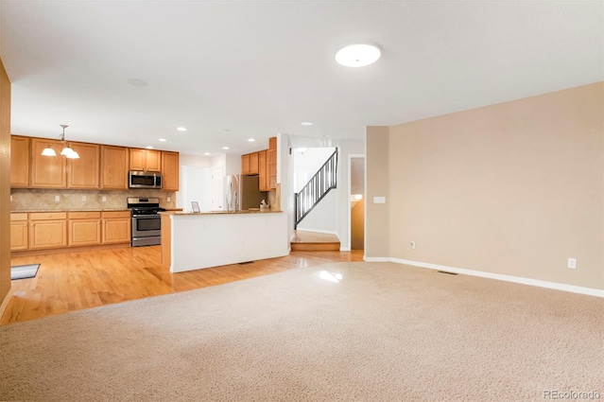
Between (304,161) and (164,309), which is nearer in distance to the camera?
(164,309)

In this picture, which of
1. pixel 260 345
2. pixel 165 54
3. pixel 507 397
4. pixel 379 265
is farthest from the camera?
pixel 379 265

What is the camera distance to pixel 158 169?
24.5ft

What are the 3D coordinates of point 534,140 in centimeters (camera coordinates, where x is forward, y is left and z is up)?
(375, -312, 81)

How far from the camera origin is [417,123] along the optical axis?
4853 mm

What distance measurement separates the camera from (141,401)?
61.8 inches

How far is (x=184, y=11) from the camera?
6.59 ft

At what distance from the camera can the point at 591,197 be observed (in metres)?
3.38

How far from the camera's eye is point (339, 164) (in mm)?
6625

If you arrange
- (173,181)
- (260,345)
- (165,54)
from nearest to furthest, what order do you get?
(260,345), (165,54), (173,181)

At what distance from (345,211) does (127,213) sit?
209 inches

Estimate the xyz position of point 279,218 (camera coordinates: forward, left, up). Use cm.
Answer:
(571, 46, -37)

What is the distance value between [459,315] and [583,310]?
4.45ft

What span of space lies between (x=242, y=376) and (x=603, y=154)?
4530mm

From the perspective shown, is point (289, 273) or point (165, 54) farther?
point (289, 273)

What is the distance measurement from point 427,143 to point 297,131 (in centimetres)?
240

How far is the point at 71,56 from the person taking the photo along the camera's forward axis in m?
2.62

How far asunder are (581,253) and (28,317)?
6.17 m

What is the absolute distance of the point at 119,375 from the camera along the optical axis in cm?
181

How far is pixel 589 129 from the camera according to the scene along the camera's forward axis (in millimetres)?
3380

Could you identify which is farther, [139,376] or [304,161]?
[304,161]

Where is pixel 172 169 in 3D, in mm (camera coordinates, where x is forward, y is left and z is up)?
(7707, 3578, 862)

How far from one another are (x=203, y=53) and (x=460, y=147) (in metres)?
3.89
